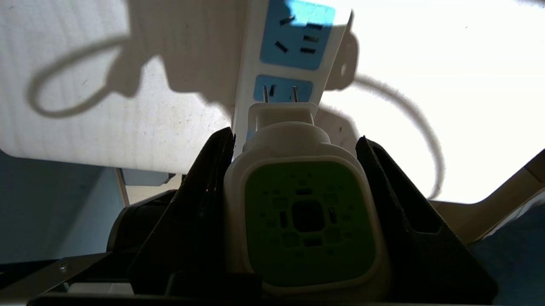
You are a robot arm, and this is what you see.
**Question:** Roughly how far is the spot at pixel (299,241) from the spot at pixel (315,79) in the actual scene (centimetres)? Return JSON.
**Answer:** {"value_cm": 13.5}

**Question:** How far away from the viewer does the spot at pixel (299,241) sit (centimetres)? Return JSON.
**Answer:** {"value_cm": 7.3}

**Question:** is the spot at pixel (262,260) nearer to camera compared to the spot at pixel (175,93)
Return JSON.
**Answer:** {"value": true}

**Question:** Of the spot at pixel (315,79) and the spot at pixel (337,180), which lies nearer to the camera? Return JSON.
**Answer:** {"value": "spot at pixel (337,180)"}

